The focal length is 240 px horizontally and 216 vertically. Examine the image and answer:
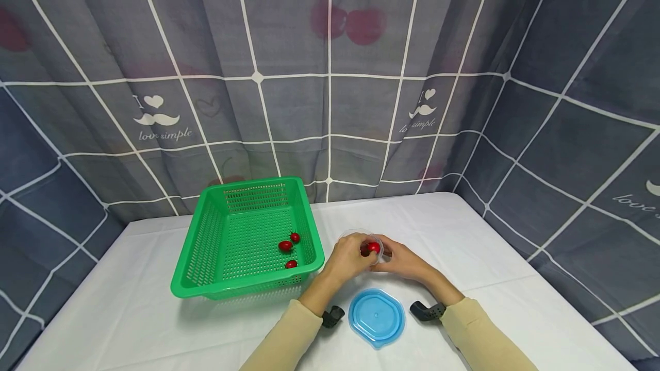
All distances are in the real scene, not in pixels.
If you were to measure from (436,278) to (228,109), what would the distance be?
23.21 inches

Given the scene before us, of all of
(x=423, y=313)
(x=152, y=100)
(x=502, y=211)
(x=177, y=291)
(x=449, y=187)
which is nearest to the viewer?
(x=177, y=291)

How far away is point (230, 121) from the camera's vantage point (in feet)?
1.82

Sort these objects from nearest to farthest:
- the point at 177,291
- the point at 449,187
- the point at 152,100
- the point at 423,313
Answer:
the point at 177,291
the point at 423,313
the point at 152,100
the point at 449,187

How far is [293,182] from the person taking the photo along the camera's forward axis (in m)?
0.68

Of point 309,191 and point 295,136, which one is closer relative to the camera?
point 295,136

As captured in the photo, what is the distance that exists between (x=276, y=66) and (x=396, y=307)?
1.942 ft

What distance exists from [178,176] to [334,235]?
0.43 meters

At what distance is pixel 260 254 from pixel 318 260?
0.20 metres

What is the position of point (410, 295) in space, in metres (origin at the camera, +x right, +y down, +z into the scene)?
(0.159, 0.251, 0.489)

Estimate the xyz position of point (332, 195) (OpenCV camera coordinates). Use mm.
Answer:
(-2, 35, 758)

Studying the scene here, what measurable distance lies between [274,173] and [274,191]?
0.196ft

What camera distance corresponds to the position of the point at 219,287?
0.40 metres

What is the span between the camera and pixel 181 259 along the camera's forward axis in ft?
1.48

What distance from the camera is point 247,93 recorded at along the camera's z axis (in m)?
0.51

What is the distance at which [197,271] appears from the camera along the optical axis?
466 mm

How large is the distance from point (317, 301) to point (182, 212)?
547mm

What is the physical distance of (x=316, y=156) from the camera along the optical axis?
0.66 metres

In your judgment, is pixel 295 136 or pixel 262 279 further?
pixel 295 136

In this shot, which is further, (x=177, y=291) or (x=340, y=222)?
(x=340, y=222)

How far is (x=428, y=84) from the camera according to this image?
55.0 cm

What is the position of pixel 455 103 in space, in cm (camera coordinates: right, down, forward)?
(30.7, -22.7, 59.5)

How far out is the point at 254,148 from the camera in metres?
0.61
